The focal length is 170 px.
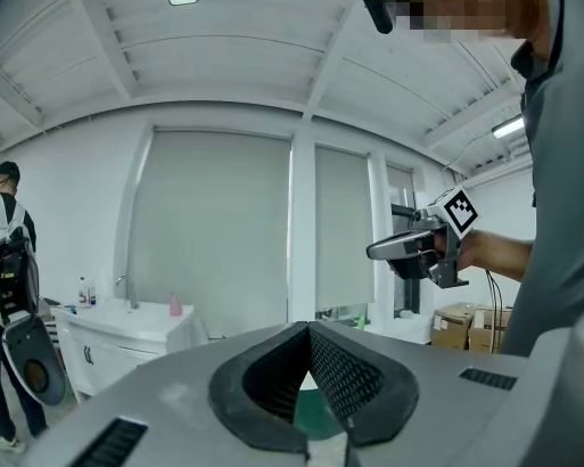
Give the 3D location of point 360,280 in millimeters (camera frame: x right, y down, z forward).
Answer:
(735, 512, 1732)

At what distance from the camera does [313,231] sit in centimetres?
152.9

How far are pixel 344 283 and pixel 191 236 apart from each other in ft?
5.079

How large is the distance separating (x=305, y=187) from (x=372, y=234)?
95.1cm

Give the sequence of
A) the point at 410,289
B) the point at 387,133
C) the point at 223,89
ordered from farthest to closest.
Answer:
the point at 410,289 → the point at 387,133 → the point at 223,89

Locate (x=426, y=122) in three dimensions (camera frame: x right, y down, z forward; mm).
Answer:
(1653, -1420, 1589)

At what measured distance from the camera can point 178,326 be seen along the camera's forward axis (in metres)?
0.908

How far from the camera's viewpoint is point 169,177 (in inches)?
58.27

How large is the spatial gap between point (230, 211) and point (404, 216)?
2.290 meters

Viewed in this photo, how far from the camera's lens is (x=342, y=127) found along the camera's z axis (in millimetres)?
1780

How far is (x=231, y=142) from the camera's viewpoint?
5.476 feet

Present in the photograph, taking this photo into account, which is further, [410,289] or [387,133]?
[410,289]

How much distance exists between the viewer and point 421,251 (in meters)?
0.248

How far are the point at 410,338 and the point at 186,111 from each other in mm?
3511

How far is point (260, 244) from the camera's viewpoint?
158.0 cm

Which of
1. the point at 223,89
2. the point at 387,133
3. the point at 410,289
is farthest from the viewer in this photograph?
the point at 410,289

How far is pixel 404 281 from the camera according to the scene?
2182mm

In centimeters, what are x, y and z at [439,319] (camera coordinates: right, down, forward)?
(174.7, 102.0, 149.5)

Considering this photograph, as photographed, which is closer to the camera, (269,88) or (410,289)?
(269,88)

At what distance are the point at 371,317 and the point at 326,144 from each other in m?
2.101

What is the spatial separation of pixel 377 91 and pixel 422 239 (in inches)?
77.22

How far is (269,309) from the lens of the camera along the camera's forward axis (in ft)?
4.932

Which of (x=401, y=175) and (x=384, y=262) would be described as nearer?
(x=384, y=262)
